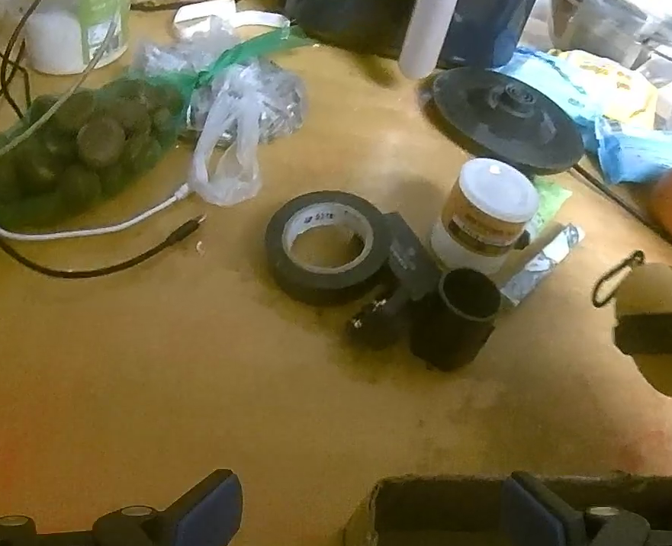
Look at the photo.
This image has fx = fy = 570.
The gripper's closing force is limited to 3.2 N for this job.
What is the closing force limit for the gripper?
The closing force limit is 3.2 N.
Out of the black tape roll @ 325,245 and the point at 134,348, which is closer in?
The point at 134,348.
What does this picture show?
It shows a messy tabletop with tape, containers, cables and bags, seen from above a gripper.
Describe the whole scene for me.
A cluttered wooden-looking table holds a roll of black tape, a black cup-shaped holder and a small tub with a white lid near the middle. Around them are a green net bag of round brownish items, cables, plastic bags and a round black base. Two dark gripper fingers and an open box show at the bottom edge.
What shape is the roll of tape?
It is a round ring with an open center.
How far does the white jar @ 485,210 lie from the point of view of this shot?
33.4 cm.
